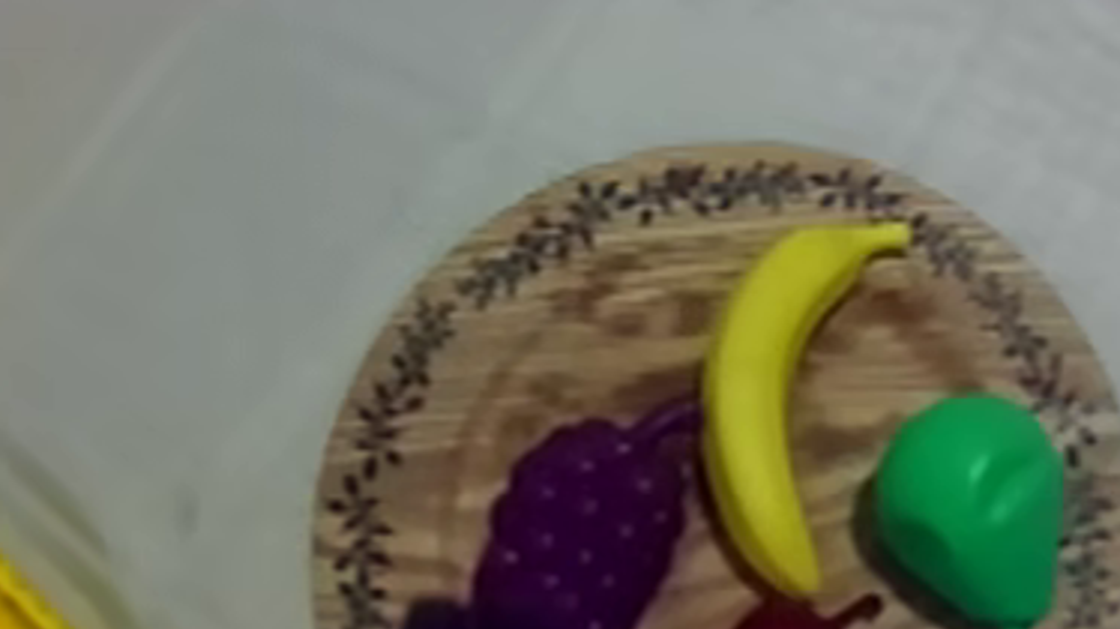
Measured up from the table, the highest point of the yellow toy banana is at 41 mm.
